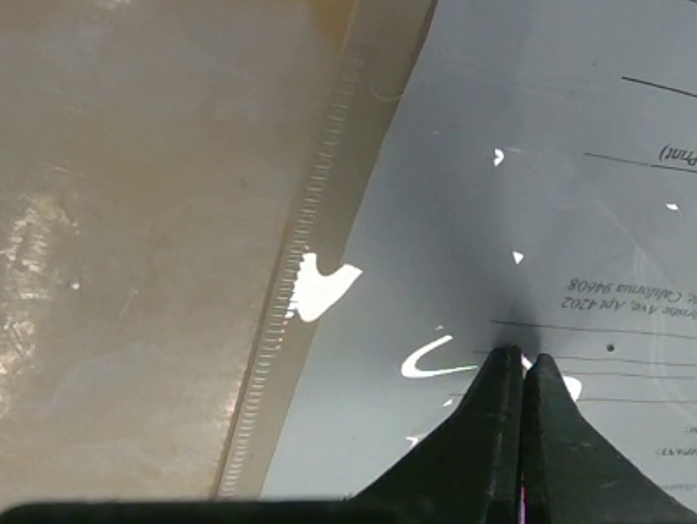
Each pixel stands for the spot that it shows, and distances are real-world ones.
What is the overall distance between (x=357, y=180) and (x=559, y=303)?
48 mm

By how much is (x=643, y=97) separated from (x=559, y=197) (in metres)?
0.021

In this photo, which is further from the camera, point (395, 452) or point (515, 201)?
point (395, 452)

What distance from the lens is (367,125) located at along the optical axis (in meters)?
0.107

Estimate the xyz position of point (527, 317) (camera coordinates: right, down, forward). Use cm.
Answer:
(3.3, 1.0, 13.8)

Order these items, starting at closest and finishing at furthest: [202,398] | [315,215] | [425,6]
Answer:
[425,6], [315,215], [202,398]

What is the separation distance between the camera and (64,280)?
12.1cm

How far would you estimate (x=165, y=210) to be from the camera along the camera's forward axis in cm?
11.4

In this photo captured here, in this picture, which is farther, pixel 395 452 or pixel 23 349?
pixel 395 452

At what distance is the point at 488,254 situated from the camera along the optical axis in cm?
12.6

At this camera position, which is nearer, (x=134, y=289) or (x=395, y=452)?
(x=134, y=289)

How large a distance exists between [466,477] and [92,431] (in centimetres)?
8.5

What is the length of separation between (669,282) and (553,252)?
28 mm

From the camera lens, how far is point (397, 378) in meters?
0.146

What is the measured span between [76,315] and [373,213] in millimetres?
48

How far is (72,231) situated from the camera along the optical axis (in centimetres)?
11.5

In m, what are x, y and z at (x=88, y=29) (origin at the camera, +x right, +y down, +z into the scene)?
(-0.029, -0.027, 0.095)

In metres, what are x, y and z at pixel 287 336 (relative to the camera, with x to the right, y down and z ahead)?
(-0.010, 0.013, 0.135)

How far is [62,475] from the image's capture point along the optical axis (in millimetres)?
155

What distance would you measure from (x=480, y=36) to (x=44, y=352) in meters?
0.084

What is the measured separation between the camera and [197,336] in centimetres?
13.3

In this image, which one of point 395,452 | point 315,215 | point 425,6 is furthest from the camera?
point 395,452

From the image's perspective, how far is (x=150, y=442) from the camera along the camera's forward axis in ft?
0.496
